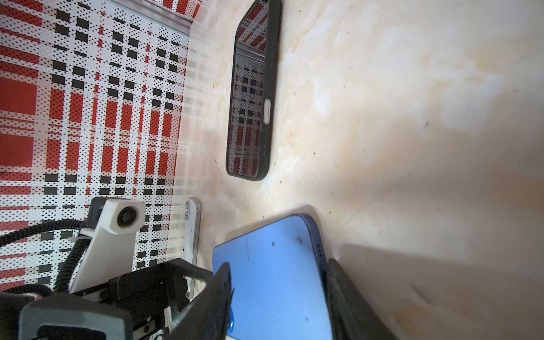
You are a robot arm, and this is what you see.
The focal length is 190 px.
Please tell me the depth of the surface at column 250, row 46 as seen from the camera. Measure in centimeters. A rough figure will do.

The camera is 18 cm from the surface at column 250, row 46.

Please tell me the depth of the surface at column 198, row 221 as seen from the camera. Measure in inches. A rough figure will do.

12 in or so.

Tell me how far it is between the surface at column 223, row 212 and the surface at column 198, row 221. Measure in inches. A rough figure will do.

roughly 4 in

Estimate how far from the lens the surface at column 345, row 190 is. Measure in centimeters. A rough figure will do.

10 cm, roughly.

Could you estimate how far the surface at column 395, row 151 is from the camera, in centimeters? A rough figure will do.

It's roughly 8 cm from the lens.

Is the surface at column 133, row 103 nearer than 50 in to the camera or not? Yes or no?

yes

